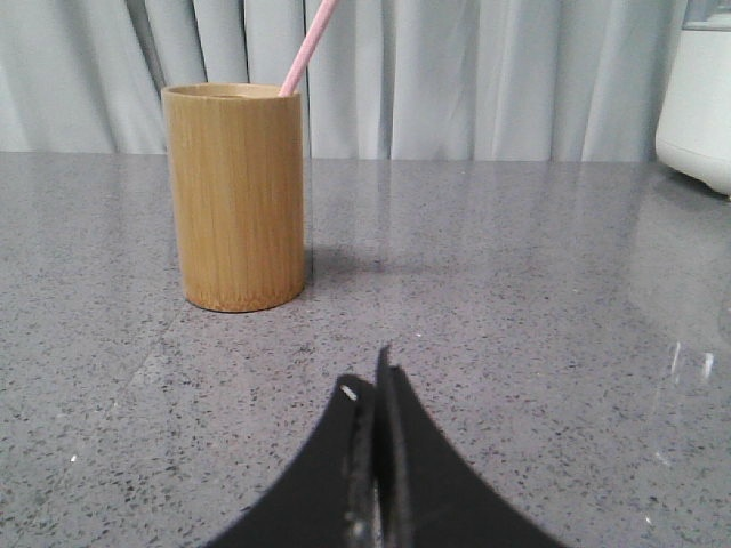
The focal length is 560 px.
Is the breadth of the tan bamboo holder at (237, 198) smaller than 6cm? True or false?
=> false
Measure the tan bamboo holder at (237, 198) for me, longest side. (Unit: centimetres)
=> 15.0cm
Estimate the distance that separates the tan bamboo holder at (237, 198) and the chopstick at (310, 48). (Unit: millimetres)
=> 95mm
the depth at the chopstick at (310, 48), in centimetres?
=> 32.1cm
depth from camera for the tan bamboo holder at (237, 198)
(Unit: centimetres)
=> 32.5cm
